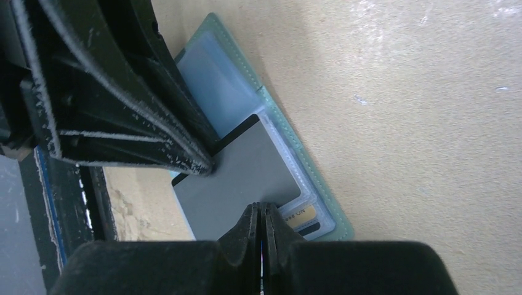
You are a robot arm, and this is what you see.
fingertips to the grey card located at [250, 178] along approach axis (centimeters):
2.5
